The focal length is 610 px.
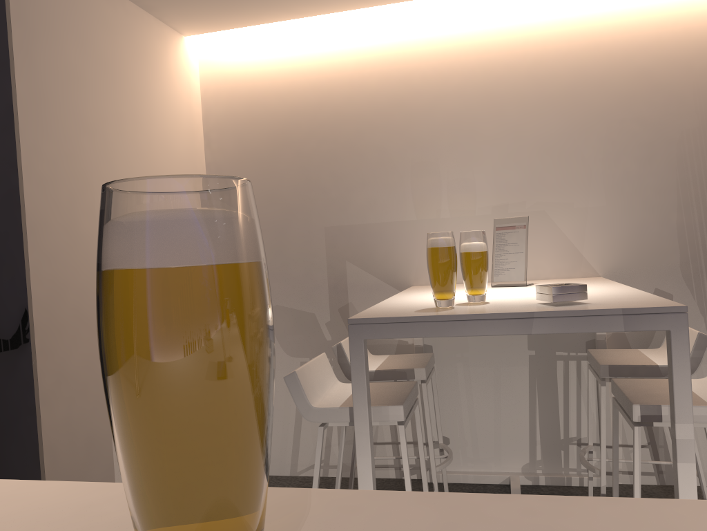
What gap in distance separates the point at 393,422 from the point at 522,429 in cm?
135

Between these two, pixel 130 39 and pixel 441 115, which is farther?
pixel 441 115

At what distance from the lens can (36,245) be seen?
231 cm

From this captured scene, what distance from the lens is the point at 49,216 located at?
2.38 m

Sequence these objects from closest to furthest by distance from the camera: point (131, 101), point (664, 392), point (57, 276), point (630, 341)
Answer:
point (664, 392) < point (57, 276) < point (131, 101) < point (630, 341)

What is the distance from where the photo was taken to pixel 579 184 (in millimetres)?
3205

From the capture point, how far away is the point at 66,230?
8.11ft

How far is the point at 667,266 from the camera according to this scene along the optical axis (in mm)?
3122

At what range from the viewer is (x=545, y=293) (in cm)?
200

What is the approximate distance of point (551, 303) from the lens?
6.71ft

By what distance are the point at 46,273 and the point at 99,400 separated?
610mm

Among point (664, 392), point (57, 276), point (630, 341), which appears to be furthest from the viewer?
point (630, 341)

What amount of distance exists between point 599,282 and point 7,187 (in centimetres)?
251

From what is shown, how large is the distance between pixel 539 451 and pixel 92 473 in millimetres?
2223

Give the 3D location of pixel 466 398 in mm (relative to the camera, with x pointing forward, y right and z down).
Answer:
(3382, 623, 734)

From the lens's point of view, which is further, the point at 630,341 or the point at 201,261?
the point at 630,341

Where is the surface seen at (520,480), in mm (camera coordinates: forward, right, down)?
(3282, 894, 1149)

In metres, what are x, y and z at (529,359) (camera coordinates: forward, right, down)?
(3.30, 0.95, 0.50)

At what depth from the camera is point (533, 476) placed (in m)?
3.27

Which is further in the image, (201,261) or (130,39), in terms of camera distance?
(130,39)

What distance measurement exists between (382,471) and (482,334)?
191 cm

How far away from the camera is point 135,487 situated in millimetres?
348

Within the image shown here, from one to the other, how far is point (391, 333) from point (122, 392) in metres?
1.63
